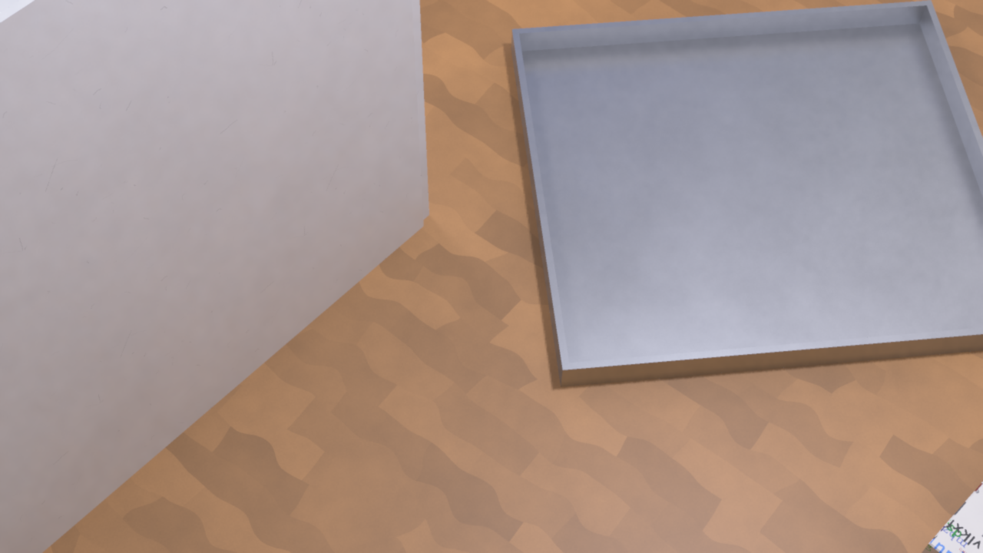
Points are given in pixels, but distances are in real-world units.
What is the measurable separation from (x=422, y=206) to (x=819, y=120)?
0.281 metres

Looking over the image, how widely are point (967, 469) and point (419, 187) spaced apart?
367 millimetres

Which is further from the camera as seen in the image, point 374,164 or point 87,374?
point 374,164

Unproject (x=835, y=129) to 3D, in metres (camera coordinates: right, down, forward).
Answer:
(0.234, -0.100, 0.921)

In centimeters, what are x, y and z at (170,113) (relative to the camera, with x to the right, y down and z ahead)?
(-14.4, -7.3, 60.6)

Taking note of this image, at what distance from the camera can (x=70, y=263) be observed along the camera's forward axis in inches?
24.30

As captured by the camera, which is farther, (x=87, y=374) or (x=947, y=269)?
(x=947, y=269)

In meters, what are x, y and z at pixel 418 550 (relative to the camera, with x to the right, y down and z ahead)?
(-0.041, 0.154, 0.761)

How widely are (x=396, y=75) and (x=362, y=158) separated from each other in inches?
2.15

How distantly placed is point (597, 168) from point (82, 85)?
0.422 meters

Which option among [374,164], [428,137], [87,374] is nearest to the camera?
[87,374]

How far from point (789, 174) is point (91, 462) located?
47.7cm

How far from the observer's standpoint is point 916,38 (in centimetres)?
96.6

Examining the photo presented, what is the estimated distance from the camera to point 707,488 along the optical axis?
2.568 ft

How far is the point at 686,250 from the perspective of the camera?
0.867m

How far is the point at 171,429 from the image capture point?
2.576 feet

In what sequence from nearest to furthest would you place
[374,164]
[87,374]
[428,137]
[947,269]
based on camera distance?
[87,374] < [374,164] < [947,269] < [428,137]

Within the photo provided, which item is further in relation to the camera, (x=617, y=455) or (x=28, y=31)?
(x=617, y=455)

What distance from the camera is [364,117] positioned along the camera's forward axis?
738mm

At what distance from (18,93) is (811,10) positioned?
0.603 metres

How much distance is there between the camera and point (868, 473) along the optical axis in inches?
31.07

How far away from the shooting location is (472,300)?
84.8 centimetres

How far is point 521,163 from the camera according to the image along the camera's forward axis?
906 millimetres
